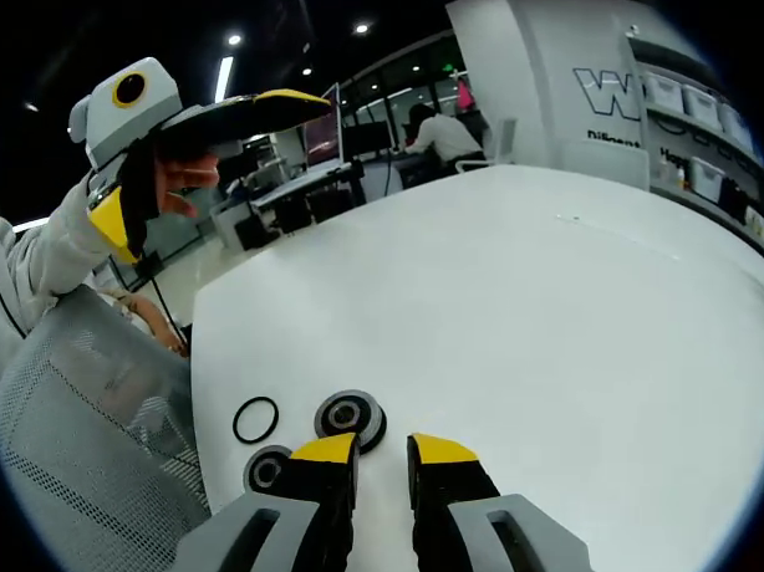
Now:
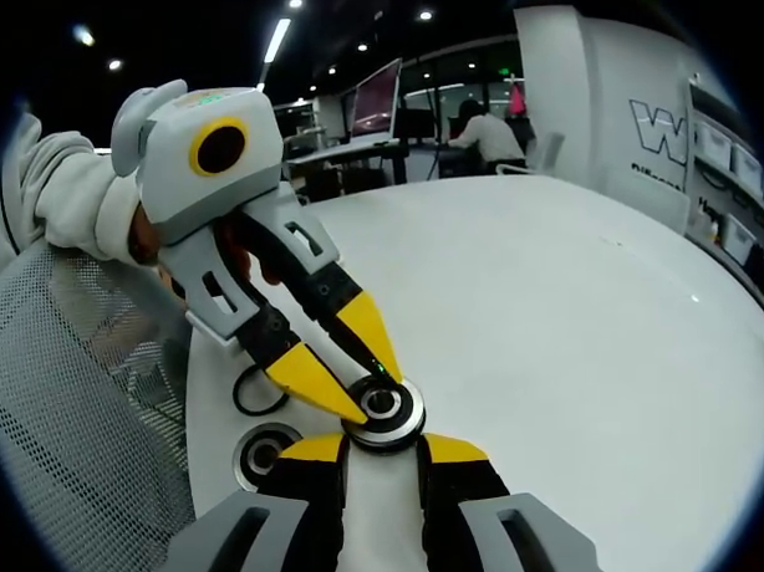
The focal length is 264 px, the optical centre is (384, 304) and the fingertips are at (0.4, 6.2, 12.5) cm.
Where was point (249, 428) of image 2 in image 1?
[254, 454]
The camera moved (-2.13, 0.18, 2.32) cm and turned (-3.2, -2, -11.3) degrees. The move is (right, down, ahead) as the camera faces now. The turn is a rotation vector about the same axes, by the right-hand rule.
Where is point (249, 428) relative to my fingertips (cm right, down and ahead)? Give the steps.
Same point in image 1: (254, 454)
Lens distortion: too large to triangulate
Depth ≈ 13.1 cm
Right of the camera ≈ -8.1 cm
Down from the camera ≈ 7.5 cm
Offset = (right, down, depth) − fingertips = (-8.1, 7.5, 13.1) − (0.4, 6.2, 12.5) = (-8.5, 1.3, 0.6) cm
If I closed now, would that point be between the fingertips? no
